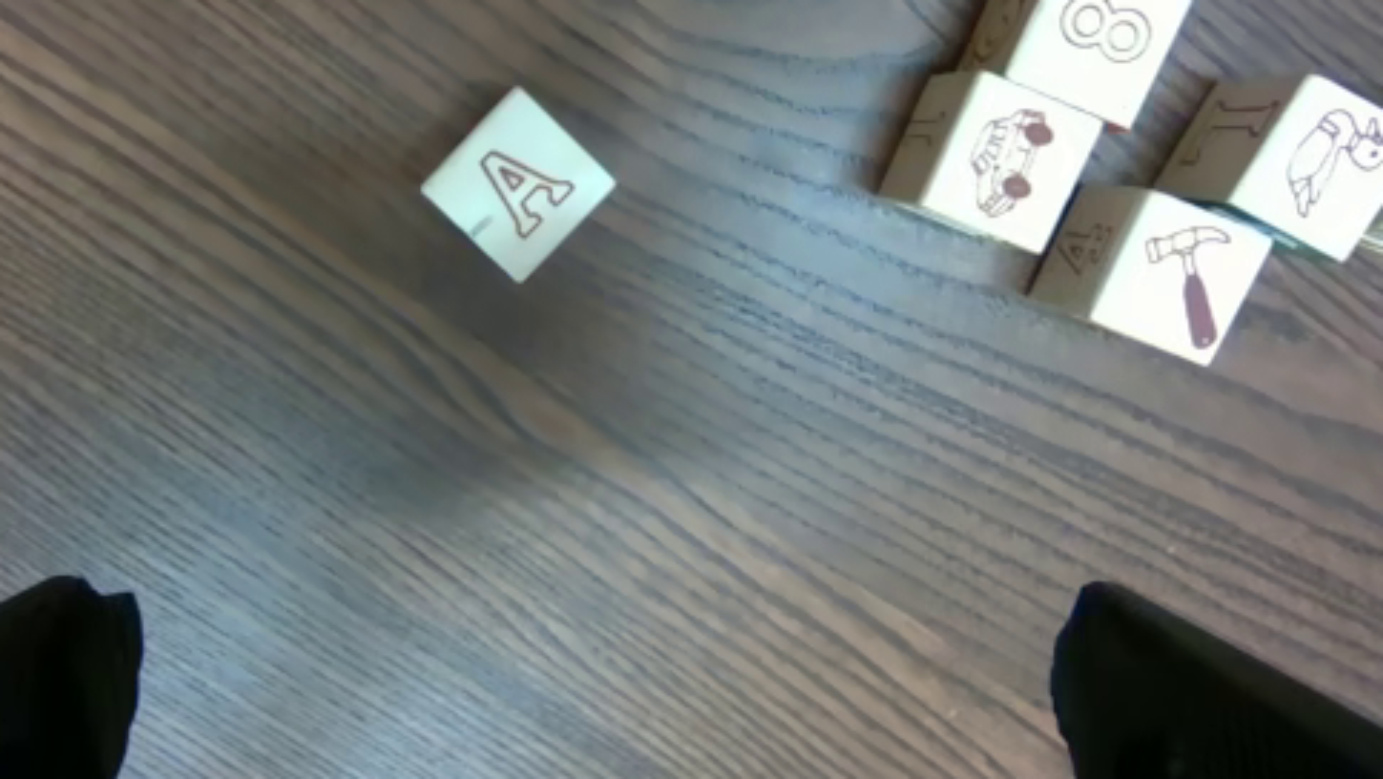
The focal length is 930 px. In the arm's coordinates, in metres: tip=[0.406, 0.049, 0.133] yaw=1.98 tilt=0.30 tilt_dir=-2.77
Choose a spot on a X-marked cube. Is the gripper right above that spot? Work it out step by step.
X-marked cube: at (516, 187)
Going straight down, the gripper lands at: (551, 360)
Offset right in the image ≈ -0.008 m
Offset up in the image ≈ 0.043 m
Image right, in the arm's axes = (cos(yaw), sin(yaw)) = (cos(1.98), sin(1.98)) = (-0.398, 0.917)
Image up, in the arm's axes = (-sin(yaw), cos(yaw)) = (-0.917, -0.398)
Move = offset right × image right + offset up × image up = -0.008 × (-0.398, 0.917) + 0.043 × (-0.917, -0.398) = (-0.036, -0.024) m
Target = tip + move = (0.406, 0.049) + (-0.036, -0.024) = (0.370, 0.025) m
Length of the move = √((-0.036)² + (-0.024)²) = 0.043 m
Lined up (within 0.02 m)? 0.043 ≥ 0.02, so no
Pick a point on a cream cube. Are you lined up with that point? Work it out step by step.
Cream cube: at (1292, 153)
Going straight down, the gripper lands at: (551, 360)
Offset right in the image ≈ 0.156 m
Offset up in the image ≈ 0.052 m
Image right, in the arm's axes = (cos(yaw), sin(yaw)) = (cos(1.98), sin(1.98)) = (-0.398, 0.917)
Image up, in the arm's axes = (-sin(yaw), cos(yaw)) = (-0.917, -0.398)
Move = offset right × image right + offset up × image up = 0.156 × (-0.398, 0.917) + 0.052 × (-0.917, -0.398) = (-0.110, 0.122) m
Target = tip + move = (0.406, 0.049) + (-0.110, 0.122) = (0.296, 0.171) m
Length of the move = √((-0.110)² + 0.122²) = 0.164 m
Lined up (within 0.02 m)? 0.164 ≥ 0.02, so no
